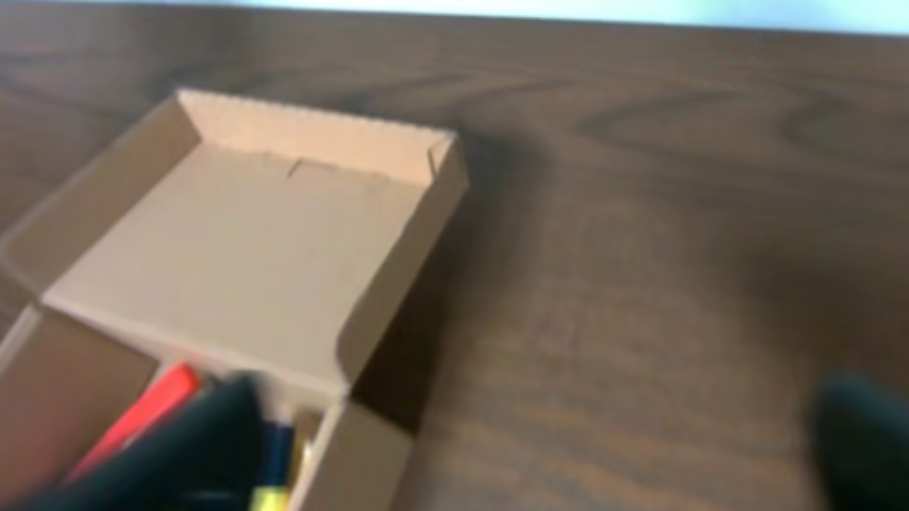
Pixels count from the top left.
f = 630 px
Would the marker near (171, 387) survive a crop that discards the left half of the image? no
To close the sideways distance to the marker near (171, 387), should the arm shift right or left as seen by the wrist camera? left
